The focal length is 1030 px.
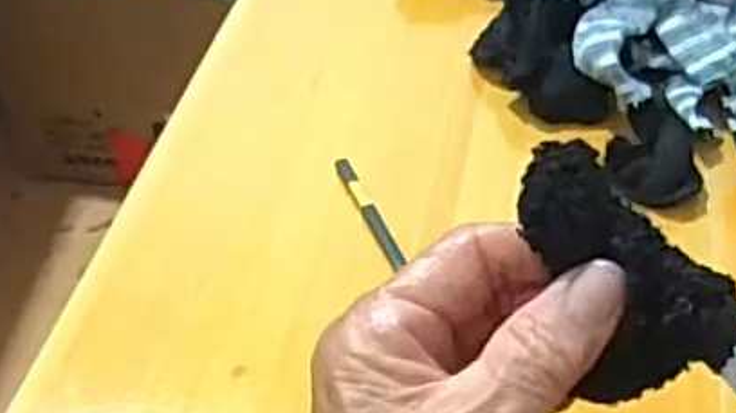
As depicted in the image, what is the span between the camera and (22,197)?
133.7 cm

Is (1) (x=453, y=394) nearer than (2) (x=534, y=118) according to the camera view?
Yes

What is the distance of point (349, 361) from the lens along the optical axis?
254 millimetres

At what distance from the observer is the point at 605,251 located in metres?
0.257

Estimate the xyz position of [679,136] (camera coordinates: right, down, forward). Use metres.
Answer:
(0.166, -0.038, 0.537)

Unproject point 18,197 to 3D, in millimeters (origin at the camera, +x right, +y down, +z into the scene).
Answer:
(-420, -8, 1336)

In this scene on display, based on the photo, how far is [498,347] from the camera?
253mm

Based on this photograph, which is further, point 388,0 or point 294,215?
point 388,0

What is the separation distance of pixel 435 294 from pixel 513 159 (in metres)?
0.328

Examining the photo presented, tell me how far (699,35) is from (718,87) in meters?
0.033

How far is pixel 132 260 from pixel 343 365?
0.925ft

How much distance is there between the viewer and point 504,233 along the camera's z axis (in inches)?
10.59

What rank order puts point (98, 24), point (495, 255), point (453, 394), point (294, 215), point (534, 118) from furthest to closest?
point (98, 24) > point (534, 118) > point (294, 215) > point (495, 255) > point (453, 394)

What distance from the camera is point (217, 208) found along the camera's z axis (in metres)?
0.536

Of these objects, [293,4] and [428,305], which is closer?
[428,305]

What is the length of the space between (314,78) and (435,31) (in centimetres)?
8.8

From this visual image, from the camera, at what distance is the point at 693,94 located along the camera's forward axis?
0.564 meters

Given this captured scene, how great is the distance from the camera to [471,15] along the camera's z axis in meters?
0.656

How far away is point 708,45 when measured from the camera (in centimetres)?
57.5

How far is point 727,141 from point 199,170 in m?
0.289

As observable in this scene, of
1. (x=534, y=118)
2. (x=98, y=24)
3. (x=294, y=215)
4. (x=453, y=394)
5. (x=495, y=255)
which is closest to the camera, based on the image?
(x=453, y=394)

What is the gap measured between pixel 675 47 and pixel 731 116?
51mm

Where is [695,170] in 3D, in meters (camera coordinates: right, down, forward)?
(0.175, -0.020, 0.537)
